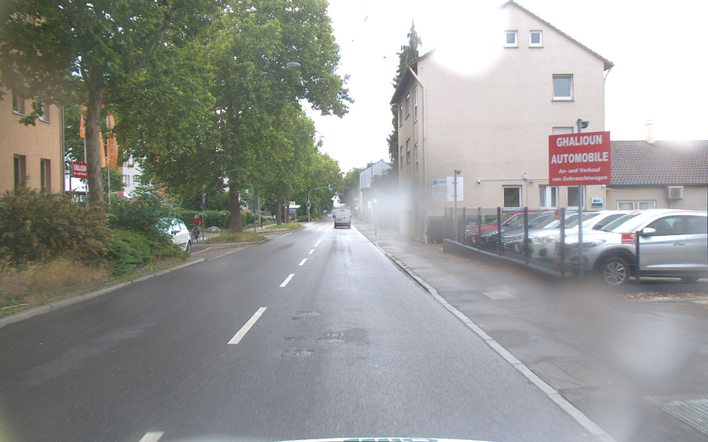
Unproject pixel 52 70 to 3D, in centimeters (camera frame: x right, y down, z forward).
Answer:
(-713, -326, 1382)

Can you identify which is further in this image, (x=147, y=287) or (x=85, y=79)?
(x=85, y=79)

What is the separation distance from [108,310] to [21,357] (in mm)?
3427

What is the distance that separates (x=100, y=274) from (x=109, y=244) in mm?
846

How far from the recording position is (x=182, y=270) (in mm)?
16991

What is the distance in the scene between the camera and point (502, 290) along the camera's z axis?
12.2m

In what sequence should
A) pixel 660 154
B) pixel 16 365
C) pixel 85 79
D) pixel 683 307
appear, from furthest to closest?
pixel 660 154 > pixel 85 79 > pixel 683 307 > pixel 16 365

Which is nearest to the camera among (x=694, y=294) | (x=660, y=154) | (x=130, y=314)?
(x=130, y=314)

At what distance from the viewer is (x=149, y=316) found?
9.36 metres

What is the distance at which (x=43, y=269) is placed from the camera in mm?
10635

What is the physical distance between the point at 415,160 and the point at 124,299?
26182 millimetres

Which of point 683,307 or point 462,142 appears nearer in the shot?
point 683,307

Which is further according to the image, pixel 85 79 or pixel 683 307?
pixel 85 79

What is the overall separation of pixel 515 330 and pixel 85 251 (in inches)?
353

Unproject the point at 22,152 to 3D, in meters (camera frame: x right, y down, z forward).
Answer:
(-12.19, -2.23, 21.50)

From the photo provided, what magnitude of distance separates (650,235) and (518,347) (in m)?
7.06

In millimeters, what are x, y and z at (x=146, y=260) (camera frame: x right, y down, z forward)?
(-5857, 1141, 16395)

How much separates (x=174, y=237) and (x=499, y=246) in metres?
9.99

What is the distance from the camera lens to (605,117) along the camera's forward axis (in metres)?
33.4

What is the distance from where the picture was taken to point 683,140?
40.1 meters

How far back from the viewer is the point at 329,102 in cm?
4310

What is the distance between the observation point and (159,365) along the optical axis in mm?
6305

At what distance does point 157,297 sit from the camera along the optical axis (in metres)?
11.6
